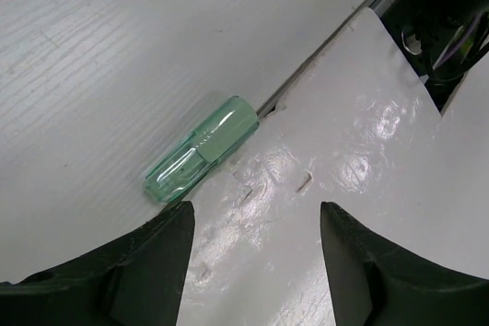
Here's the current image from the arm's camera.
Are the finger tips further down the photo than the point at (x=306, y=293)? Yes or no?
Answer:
no
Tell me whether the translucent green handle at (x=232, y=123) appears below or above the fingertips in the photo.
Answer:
above
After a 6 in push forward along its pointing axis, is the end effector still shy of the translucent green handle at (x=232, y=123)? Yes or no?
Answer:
no
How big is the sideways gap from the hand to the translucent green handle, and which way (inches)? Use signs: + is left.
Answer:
0.6
